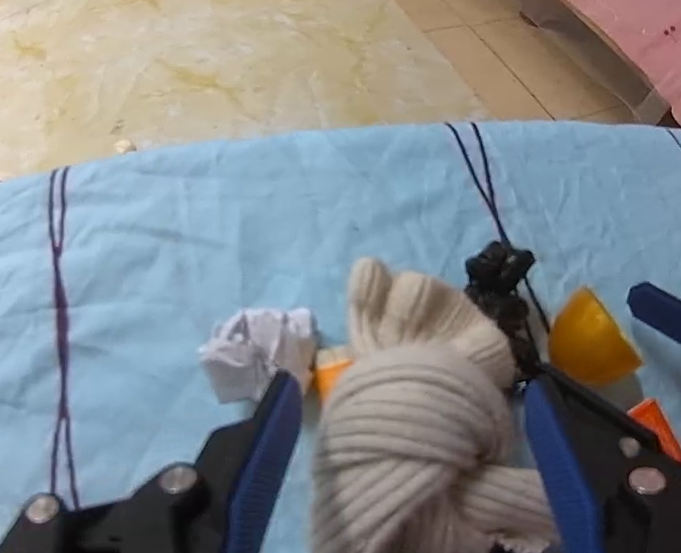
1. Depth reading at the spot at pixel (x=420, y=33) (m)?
~1.43 m.
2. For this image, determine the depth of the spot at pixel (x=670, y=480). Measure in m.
~0.07 m.
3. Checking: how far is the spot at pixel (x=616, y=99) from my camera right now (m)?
~1.40 m.
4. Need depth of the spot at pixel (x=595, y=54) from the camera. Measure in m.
~1.40 m.
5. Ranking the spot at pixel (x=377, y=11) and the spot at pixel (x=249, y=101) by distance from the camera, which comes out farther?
The spot at pixel (x=377, y=11).
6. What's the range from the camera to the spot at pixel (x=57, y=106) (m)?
~1.20 m.
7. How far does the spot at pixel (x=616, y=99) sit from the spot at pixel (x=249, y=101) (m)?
~1.20 m.
